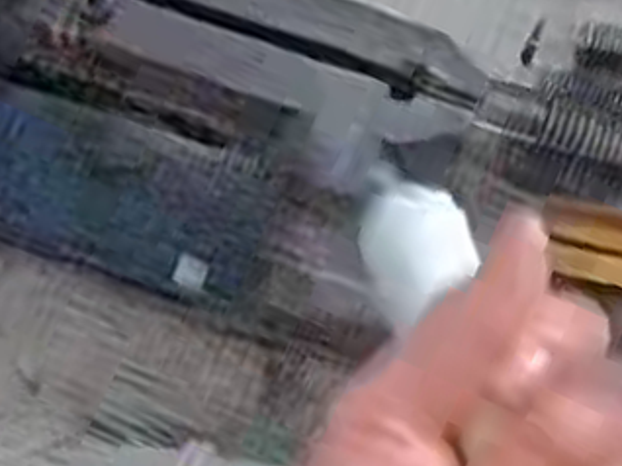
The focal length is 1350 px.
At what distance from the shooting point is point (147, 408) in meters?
0.483

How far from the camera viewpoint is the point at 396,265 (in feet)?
1.065

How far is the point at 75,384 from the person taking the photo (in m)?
0.489

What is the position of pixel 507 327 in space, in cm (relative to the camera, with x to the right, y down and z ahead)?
(4.3, 2.1, 29.5)

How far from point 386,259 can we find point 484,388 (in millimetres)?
46

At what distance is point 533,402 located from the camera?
292mm

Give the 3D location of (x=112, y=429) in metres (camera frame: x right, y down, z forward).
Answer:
(-0.069, 0.069, 0.487)

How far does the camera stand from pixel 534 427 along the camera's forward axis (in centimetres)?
29.0

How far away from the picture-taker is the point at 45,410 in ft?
1.610

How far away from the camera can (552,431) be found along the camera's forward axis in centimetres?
28.9

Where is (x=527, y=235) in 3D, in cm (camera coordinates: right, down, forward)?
(4.8, 0.1, 29.6)

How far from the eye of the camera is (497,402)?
294mm

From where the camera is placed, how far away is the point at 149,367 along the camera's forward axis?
18.98 inches

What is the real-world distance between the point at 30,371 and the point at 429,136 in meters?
0.211
